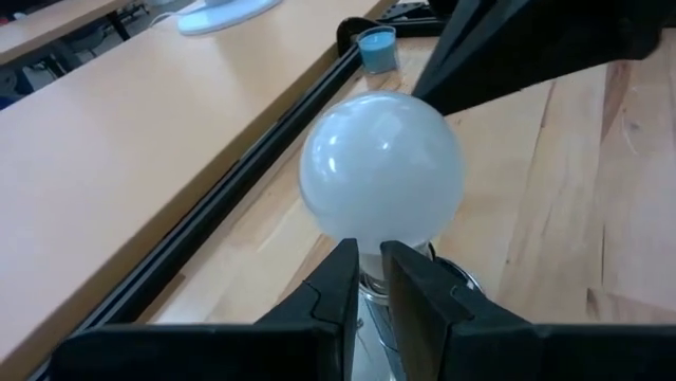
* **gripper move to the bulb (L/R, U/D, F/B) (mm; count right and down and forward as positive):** 3, -27, 13
